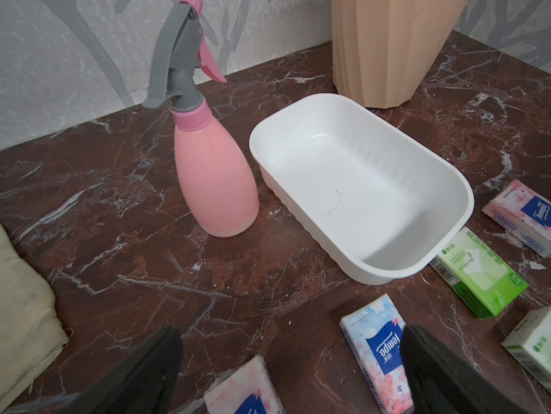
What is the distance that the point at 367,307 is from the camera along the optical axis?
0.213 metres

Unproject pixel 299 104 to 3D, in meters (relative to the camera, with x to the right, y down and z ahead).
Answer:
(0.035, -0.135, 0.322)

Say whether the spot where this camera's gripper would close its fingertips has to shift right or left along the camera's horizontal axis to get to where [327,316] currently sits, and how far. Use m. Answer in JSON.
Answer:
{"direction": "right", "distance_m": 0.048}

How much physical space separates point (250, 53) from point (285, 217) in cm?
41.9

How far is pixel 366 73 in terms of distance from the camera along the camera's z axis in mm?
353

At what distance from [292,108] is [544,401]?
37.7 cm

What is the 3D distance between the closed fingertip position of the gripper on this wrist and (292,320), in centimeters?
15.7

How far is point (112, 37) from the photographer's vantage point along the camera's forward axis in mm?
418

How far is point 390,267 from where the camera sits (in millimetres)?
254

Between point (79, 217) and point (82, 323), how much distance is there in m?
0.141

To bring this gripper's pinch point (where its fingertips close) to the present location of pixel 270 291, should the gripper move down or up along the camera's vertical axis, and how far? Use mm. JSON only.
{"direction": "down", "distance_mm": 37}

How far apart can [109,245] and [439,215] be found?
0.409 metres

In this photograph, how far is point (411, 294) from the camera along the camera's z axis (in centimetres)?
24.2

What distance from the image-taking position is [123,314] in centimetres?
26.0

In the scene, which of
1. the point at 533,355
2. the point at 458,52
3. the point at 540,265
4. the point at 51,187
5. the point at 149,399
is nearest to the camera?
the point at 149,399

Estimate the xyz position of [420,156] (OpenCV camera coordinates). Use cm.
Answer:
(17.6, -5.7, 26.9)

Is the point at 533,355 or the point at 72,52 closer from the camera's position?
the point at 533,355

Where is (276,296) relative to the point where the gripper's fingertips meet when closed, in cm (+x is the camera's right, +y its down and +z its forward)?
(-0.4, 4.2, 15.8)

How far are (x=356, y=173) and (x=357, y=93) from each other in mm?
153

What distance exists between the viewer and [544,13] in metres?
0.453

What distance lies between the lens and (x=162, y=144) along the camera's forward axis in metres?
0.402

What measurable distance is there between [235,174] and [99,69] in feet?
1.302

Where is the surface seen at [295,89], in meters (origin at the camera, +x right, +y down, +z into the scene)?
(0.041, -0.221, 0.461)

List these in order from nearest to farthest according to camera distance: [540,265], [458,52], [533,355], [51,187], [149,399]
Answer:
[149,399], [533,355], [540,265], [51,187], [458,52]

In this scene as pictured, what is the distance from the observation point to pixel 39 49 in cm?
39.1

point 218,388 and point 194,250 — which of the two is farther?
point 194,250
